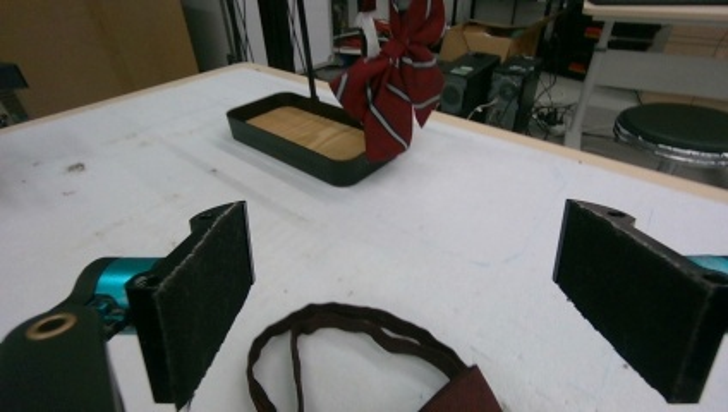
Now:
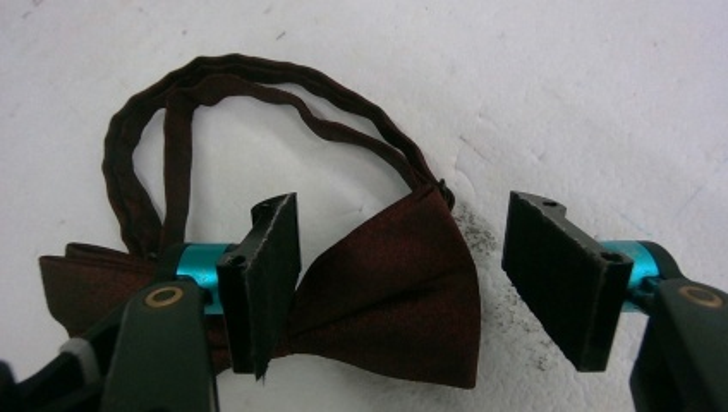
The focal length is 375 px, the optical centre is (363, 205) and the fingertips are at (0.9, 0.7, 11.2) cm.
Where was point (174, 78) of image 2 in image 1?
[293, 315]
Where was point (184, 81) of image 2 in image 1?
[301, 317]
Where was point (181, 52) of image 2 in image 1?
[284, 302]
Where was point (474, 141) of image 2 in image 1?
[480, 349]
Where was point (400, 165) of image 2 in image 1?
[444, 362]
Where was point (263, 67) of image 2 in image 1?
[349, 309]
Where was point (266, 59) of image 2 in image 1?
[353, 304]
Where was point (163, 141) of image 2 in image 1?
[284, 356]
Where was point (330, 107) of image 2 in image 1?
[392, 332]
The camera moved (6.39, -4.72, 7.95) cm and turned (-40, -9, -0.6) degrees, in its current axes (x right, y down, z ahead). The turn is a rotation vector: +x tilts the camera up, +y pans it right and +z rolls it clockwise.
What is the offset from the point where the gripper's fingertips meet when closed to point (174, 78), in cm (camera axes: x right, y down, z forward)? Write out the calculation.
Match in image 1: (293, 315)
Lens distortion: small
With the camera's turn undone = (293, 315) rotated by (40, 9, 0.6) degrees = (354, 40)
Disparity in x = 354 - 174 = 180 px
Pixels from centre = 354 - 363 = -9 px
Depth = (focal length * move right - pixels from centre * move ahead) / disparity = (375 * 6.39 - (-9) * 7.95) / 180 = (2396.25 - (-71.55)) / 180 = 2467.8 / 180 = 13.7 cm
Right of the camera = (x - centre x) * depth / focal length = (174 - 363) * 13.7 / 375 = -6.9 cm
Down from the camera = (y - centre y) * depth / focal length = (78 - 205) * 13.7 / 375 = -4.6 cm
Offset = (right, down, depth) - fingertips = (-6.9, -4.6, 13.7) - (0.9, 0.7, 11.2) = (-7.8, -5.3, 2.5) cm
Between the fingers? no
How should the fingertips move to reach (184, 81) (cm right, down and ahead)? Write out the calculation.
Match in image 1: (301, 317)
Lens distortion: small
With the camera's turn undone = (301, 317) rotated by (40, 9, 0.6) degrees = (362, 42)
Disparity in x = 362 - 184 = 178 px
Pixels from centre = 362 - 363 = -1 px
Depth = (focal length * move right - pixels from centre * move ahead) / disparity = (375 * 6.39 - (-1) * 7.95) / 178 = (2396.25 - (-7.95)) / 178 = 2404.2 / 178 = 13.5 cm
Right of the camera = (x - centre x) * depth / focal length = (184 - 363) * 13.5 / 375 = -6.4 cm
Down from the camera = (y - centre y) * depth / focal length = (81 - 205) * 13.5 / 375 = -4.5 cm
Offset = (right, down, depth) - fingertips = (-6.4, -4.5, 13.5) - (0.9, 0.7, 11.2) = (-7.3, -5.2, 2.3) cm
Between the fingers? no
